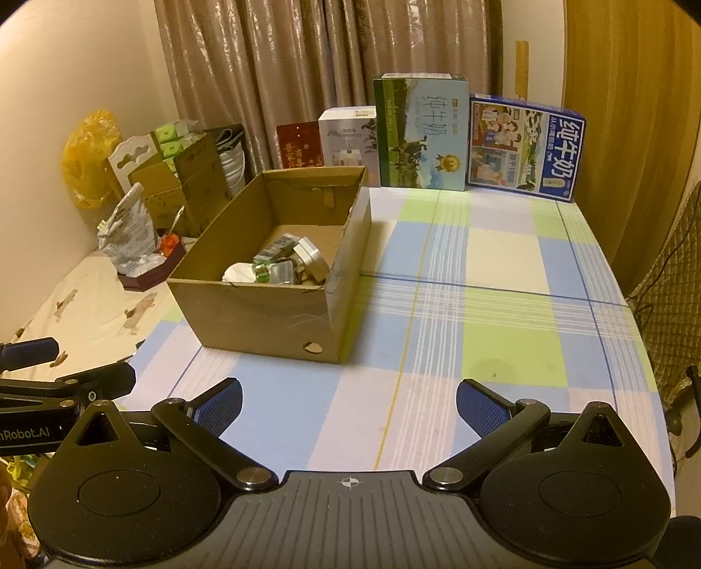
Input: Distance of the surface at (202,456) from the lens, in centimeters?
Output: roughly 6.2 cm
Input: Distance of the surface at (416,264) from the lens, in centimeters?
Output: roughly 54.4 cm
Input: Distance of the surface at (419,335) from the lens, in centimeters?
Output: roughly 43.5 cm
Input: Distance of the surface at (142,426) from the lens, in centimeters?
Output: roughly 7.2 cm
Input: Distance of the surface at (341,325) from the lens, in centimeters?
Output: roughly 41.2 cm
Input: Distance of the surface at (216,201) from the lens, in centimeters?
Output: roughly 141.5 cm
